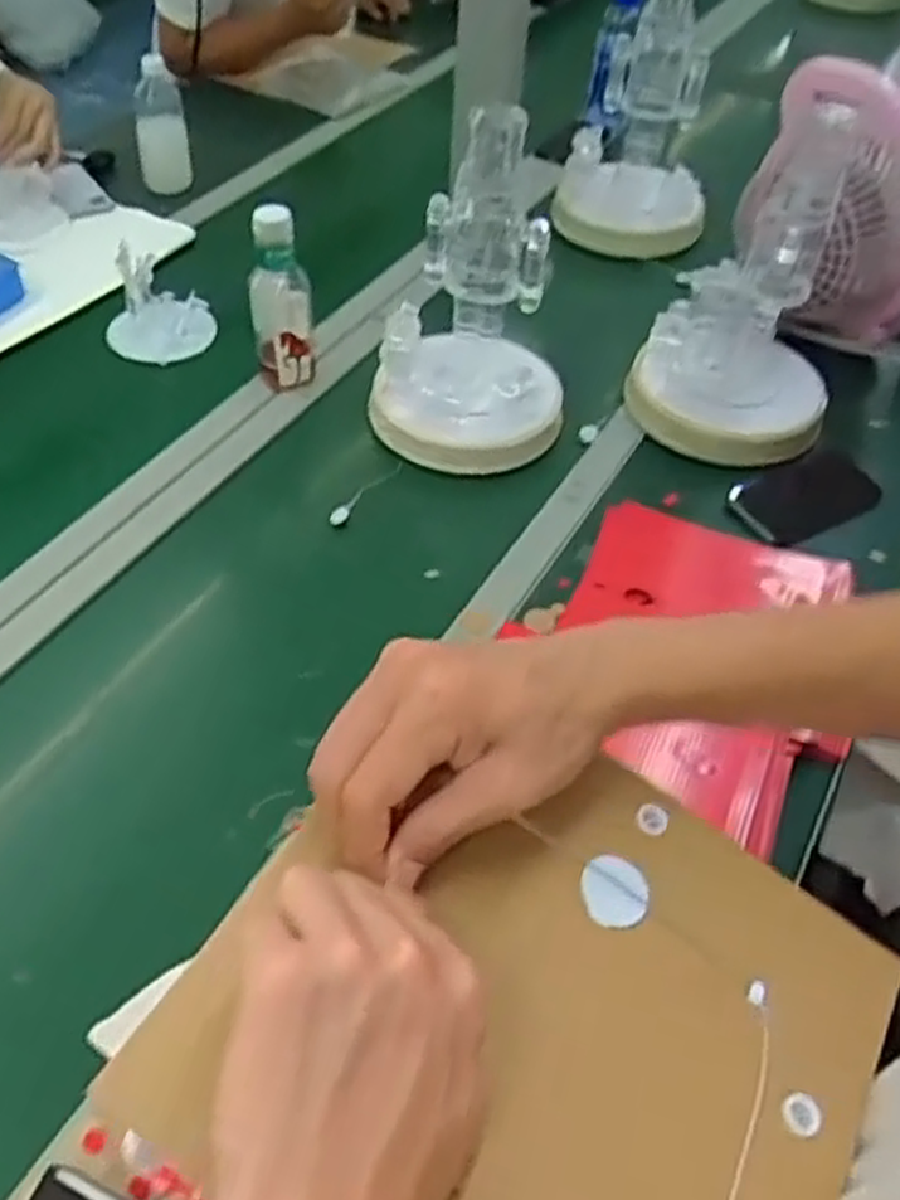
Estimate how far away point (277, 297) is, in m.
1.05
